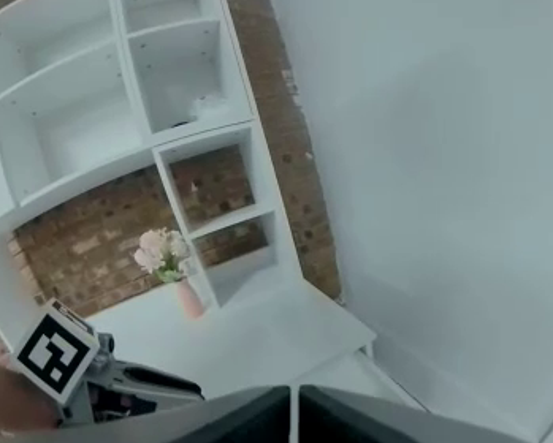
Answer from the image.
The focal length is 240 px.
estimated 3D distance, point [461, 86] to point [298, 102]: 720 mm
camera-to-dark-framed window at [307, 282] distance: not in view
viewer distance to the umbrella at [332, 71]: not in this picture
estimated 3D distance, point [441, 81] to the plain white wall at [476, 105]: 102 mm
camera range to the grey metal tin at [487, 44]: no grey metal tin visible
